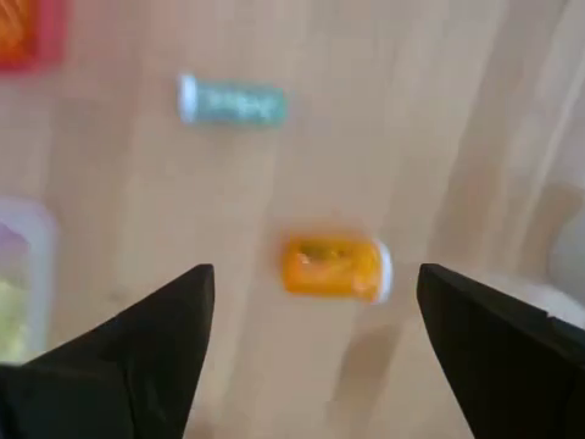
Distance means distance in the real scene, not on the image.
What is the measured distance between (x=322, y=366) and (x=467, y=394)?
25.3 centimetres

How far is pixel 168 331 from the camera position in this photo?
0.084 metres

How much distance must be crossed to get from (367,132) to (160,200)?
0.496 feet

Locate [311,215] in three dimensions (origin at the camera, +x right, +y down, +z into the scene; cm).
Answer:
(1.3, -0.3, 28.6)

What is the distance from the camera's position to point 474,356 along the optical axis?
0.272ft

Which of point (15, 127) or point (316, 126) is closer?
point (15, 127)

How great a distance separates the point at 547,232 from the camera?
360 millimetres

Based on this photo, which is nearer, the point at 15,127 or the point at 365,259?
the point at 15,127

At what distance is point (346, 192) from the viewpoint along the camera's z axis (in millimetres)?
290

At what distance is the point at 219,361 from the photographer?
295 mm

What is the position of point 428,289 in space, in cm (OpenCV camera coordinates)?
(3.5, 1.8, 10.2)

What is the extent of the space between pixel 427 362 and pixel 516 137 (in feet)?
0.680

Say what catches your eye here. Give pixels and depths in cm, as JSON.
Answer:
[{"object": "white cap", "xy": [384, 271], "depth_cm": 28.7}]

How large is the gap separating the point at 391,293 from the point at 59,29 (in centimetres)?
29.3

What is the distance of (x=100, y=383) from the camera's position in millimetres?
59

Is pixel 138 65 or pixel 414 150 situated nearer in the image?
pixel 138 65

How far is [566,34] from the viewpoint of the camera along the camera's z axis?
311mm

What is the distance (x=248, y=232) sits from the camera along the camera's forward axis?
27.5 cm
